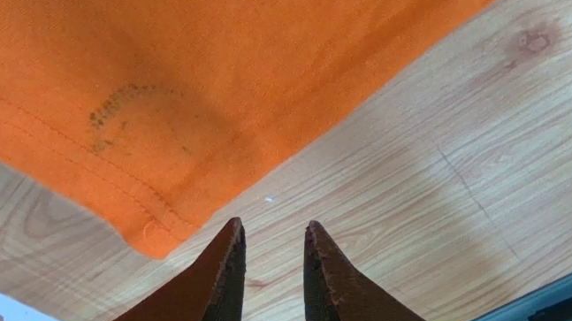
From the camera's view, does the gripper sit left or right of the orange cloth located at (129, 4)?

right

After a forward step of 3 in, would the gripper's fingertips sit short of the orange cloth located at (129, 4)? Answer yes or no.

no

